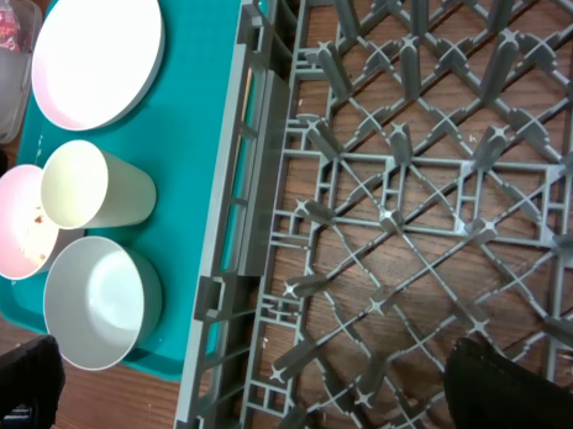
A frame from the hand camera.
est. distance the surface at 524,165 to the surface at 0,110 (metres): 0.539
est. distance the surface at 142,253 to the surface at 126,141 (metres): 0.124
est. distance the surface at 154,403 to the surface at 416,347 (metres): 0.248
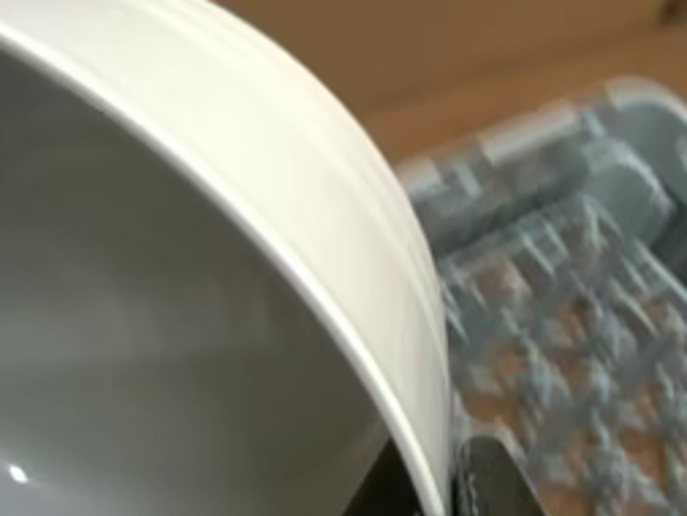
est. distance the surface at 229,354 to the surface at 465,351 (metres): 0.293
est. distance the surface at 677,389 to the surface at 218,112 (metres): 0.407
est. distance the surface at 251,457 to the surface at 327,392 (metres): 0.020
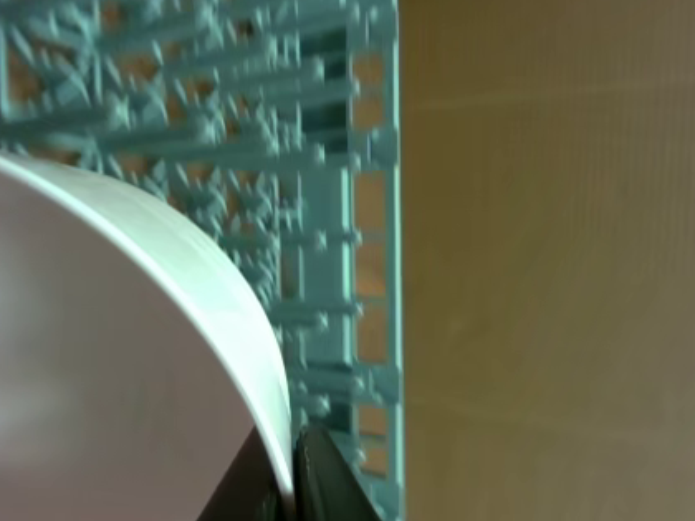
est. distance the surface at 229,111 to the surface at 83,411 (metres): 0.272
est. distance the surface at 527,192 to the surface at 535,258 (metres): 0.074
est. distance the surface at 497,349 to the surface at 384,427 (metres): 0.256
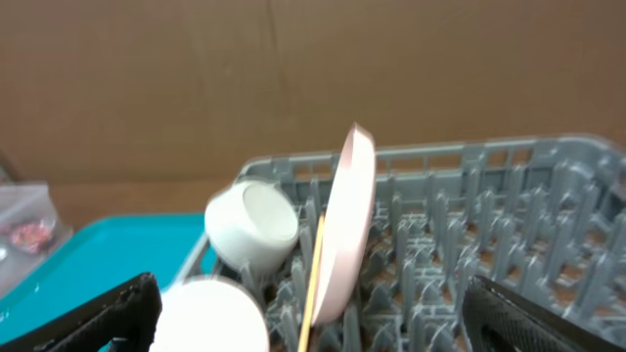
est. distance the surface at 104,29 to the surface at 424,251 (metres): 0.667
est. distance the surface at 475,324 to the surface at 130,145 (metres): 0.776
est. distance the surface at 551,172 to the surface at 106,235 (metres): 0.720
